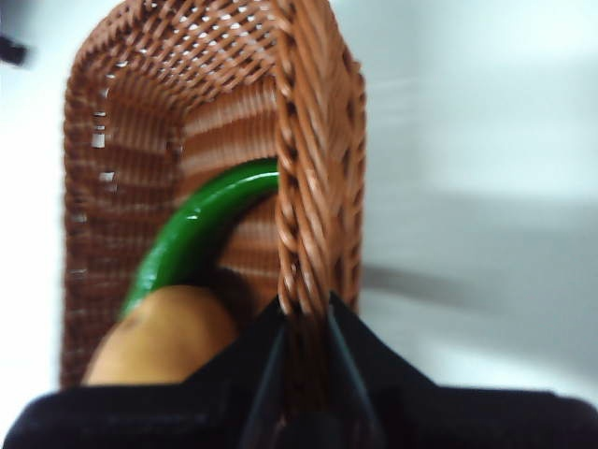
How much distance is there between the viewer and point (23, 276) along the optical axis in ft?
1.17

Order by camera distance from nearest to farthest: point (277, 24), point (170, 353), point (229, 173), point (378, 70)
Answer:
point (277, 24), point (170, 353), point (229, 173), point (378, 70)

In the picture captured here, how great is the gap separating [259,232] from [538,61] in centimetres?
14.6

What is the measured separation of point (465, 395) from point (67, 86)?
0.24 m

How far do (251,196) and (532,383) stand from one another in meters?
0.14

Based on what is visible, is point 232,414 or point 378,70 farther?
point 378,70

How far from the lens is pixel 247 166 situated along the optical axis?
192 mm

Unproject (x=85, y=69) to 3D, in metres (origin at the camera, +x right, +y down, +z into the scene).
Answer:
(-0.117, -0.081, 0.224)

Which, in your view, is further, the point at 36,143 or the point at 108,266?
the point at 36,143

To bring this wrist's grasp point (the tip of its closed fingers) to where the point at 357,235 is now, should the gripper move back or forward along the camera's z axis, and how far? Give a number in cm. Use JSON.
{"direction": "forward", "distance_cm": 2.4}

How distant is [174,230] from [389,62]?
0.14 meters

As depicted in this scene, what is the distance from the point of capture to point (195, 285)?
22.3cm

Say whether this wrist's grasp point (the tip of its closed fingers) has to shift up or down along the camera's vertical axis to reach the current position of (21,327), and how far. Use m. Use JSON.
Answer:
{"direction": "down", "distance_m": 0.057}

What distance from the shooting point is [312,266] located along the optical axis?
11.2 centimetres

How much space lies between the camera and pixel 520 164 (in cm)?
18.0

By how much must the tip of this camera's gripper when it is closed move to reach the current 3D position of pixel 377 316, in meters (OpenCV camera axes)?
(0.033, 0.015, 0.079)

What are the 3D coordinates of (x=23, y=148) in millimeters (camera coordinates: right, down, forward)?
(-260, -69, 389)

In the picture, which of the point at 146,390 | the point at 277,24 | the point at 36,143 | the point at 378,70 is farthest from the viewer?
the point at 36,143

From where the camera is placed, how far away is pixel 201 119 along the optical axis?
0.24 metres

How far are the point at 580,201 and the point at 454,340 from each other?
0.08 m

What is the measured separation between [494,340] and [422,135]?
9.8 cm

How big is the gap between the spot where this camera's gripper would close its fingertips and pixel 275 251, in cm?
7.8

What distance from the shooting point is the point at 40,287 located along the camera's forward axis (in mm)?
342

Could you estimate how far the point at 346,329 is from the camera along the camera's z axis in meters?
0.10

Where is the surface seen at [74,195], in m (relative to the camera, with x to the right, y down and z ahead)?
(-0.123, -0.015, 0.225)

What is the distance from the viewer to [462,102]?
197 mm

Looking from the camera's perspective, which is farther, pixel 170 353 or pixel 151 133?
pixel 151 133
